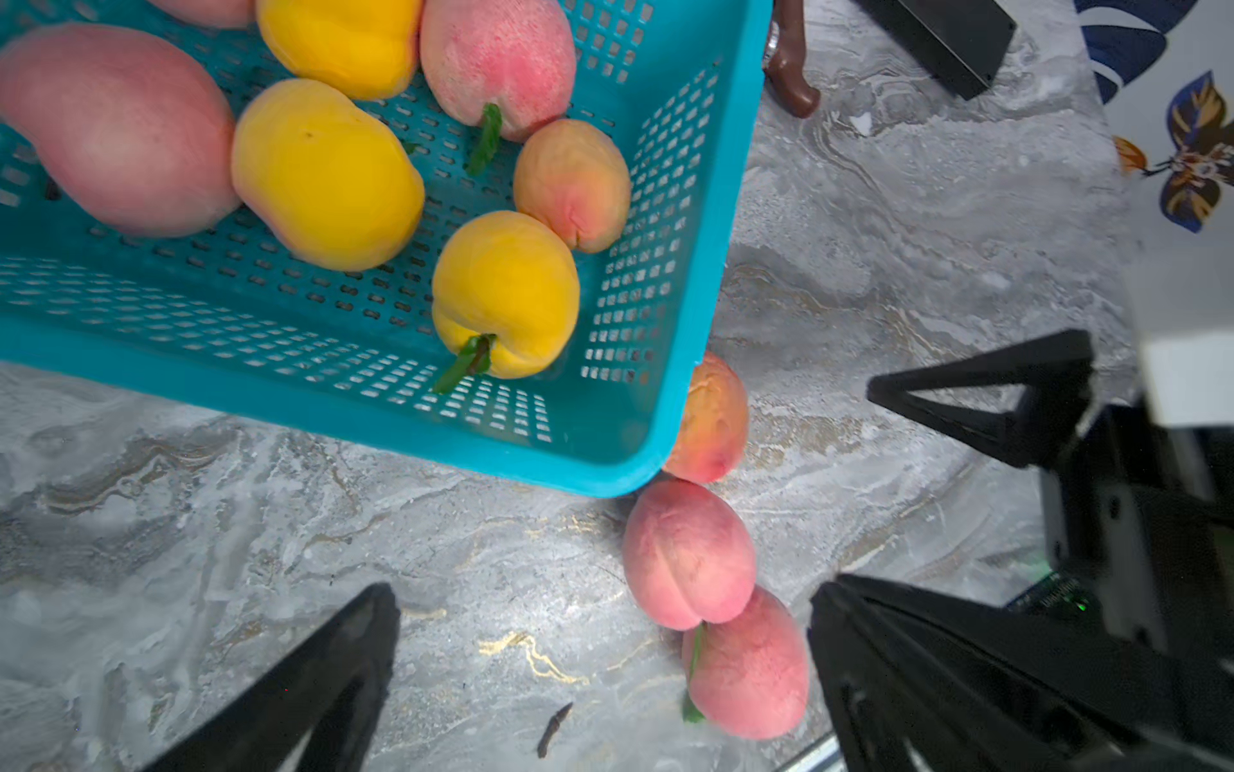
Prompt: Does the orange-pink peach seen at 688,551 have a width smaller than 20 centimeters? Return a boolean.
Response: true

Prompt: Someone wants to drag the teal basket seen at 203,320 to the orange-pink peach seen at 688,551. Do they drag it right or left in the picture?
Response: right

Prompt: How do I get the orange-pink peach seen at 688,551 to the location of the wrinkled yellow-orange peach seen at 572,175? Answer in camera directions: left/right, up/down, forward/back.
Response: left 5.9 centimeters; up 18.0 centimeters; back 0.5 centimeters

Prompt: On screen, is the wrinkled yellow-orange peach seen at 572,175 positioned down or up compared with the teal basket seen at 203,320?
Response: up

